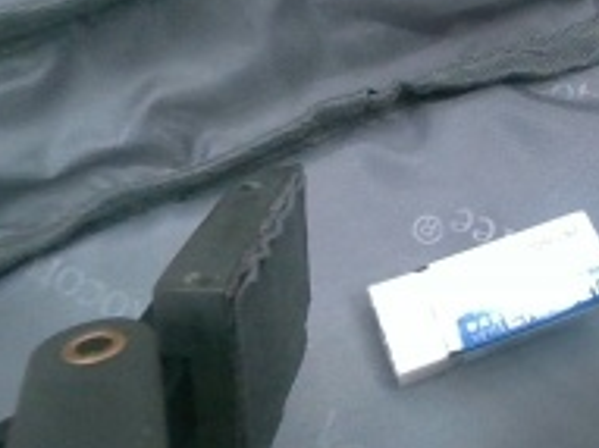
- Camera-to-pixel column 54, row 258 range?
- Close to 14.7 centimetres.
- Would pixel column 315, row 36 be more than 7 centimetres from the camera in this shot?
- Yep
- Given 10 centimetres, is pixel column 402, row 92 nearer the camera than that?
- Nope
- Depth reading at pixel column 431, row 424?
- I'd say 12.1 centimetres.
- Say how far pixel column 315, row 36 is from pixel column 142, row 371.
- It comes to 10.2 centimetres.
- Which is farther out, pixel column 142, row 371 or pixel column 365, row 79?
- That would be pixel column 365, row 79.
